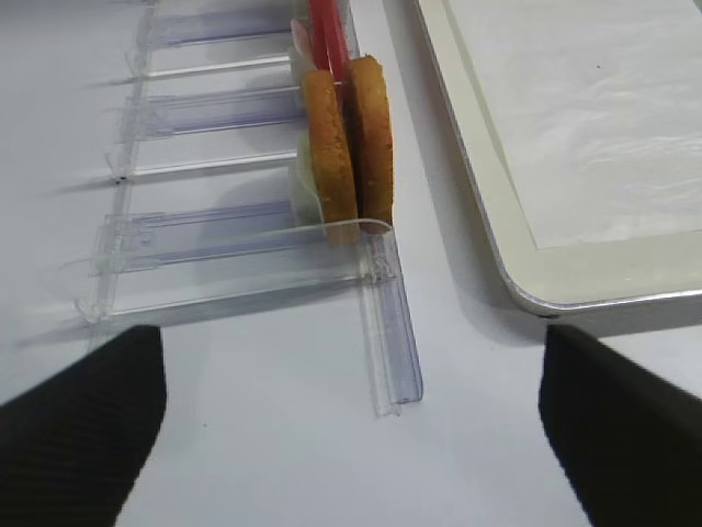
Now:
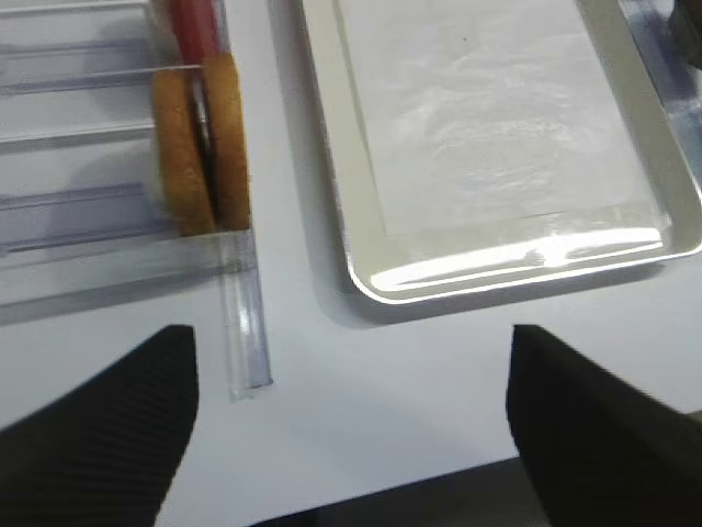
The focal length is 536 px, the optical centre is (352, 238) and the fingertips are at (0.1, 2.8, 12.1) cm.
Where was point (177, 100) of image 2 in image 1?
[326, 84]
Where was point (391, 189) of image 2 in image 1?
[537, 202]
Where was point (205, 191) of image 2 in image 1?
[351, 170]
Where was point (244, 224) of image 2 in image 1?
[386, 215]
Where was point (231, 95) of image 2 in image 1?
[376, 79]
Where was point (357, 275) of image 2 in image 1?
[509, 280]
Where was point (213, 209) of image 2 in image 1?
[357, 193]
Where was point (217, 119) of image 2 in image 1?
[363, 99]
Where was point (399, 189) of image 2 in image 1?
[547, 202]
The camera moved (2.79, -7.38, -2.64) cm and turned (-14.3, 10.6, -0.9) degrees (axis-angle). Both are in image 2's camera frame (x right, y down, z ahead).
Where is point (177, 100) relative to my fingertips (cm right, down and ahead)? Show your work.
Match in image 1: (326, 84)
Lens distortion: small
Corrected for the turn = (326, 84) rotated by (14.3, -10.6, 0.9) degrees = (219, -84)
Parallax in y = -84 − 100 = -184 px
Pixels from centre = -84 − 238 = -322 px
Depth = (focal length × move down − pixels from centre × move ahead) / parallax = (536 × (-7.38) − (-322) × (-2.64)) / (-184) = (-3955.68 − 850.08) / (-184) = -4805.76 / (-184) = 26.1 cm
Right of the camera = (x − centre x) × depth / focal length = (177 − 352) × 26.1 / 536 = -8.5 cm
Down from the camera = (y − centre y) × depth / focal length = (100 − 238) × 26.1 / 536 = -6.7 cm
Offset = (right, down, depth) − fingertips = (-8.5, -6.7, 26.1) − (0.1, 2.8, 12.1) = (-8.6, -9.5, 14.0) cm
Between the fingers? no
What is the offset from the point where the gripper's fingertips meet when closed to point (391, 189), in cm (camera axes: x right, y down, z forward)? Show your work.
Match in image 1: (537, 202)
Lens distortion: small
Corrected for the turn = (537, 202) rotated by (14.3, -10.6, 0.9) degrees = (439, 69)
Parallax in y = 69 − 189 = -120 px
Pixels from centre = 69 − 238 = -169 px
Depth = (focal length × move down − pixels from centre × move ahead) / parallax = (536 × (-7.38) − (-169) × (-2.64)) / (-120) = (-3955.68 − 446.16) / (-120) = -4401.84 / (-120) = 36.7 cm
Right of the camera = (x − centre x) × depth / focal length = (391 − 352) × 36.7 / 536 = 2.7 cm
Down from the camera = (y − centre y) × depth / focal length = (189 − 238) × 36.7 / 536 = -3.4 cm
Offset = (right, down, depth) − fingertips = (2.7, -3.4, 36.7) − (0.1, 2.8, 12.1) = (2.6, -6.2, 24.6) cm
Between the fingers? no
